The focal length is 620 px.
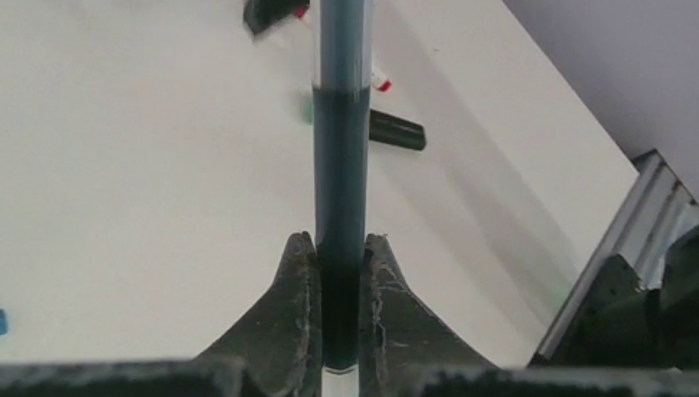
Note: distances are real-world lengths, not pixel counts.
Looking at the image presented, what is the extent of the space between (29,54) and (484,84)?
411 millimetres

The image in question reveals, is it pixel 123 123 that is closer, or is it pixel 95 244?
pixel 95 244

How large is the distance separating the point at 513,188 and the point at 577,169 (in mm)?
114

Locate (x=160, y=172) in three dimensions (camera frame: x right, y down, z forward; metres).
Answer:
(-0.117, -0.016, 0.384)

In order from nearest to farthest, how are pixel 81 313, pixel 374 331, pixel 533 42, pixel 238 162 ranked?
pixel 374 331 < pixel 81 313 < pixel 238 162 < pixel 533 42

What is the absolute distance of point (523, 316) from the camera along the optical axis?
0.504m

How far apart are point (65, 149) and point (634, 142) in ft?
2.135

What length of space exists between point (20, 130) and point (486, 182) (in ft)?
1.210

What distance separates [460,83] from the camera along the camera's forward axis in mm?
593

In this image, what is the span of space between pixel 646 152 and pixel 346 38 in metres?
0.750

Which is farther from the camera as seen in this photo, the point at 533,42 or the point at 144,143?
the point at 533,42

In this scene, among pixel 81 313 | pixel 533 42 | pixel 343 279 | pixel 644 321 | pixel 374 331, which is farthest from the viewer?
pixel 533 42

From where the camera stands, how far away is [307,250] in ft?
0.425

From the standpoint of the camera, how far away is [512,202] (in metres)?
0.559

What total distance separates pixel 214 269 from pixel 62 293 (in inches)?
3.38

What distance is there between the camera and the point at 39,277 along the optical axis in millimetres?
322

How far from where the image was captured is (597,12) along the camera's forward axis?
27.71 inches

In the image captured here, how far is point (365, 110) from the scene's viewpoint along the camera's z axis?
4.04 inches

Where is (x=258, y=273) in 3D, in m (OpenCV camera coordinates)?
(-0.057, 0.047, 0.392)

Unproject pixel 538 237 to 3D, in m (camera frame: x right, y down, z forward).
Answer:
(0.170, 0.035, 0.558)

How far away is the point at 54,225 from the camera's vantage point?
13.26 inches

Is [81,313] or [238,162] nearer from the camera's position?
[81,313]

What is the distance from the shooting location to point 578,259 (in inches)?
22.69
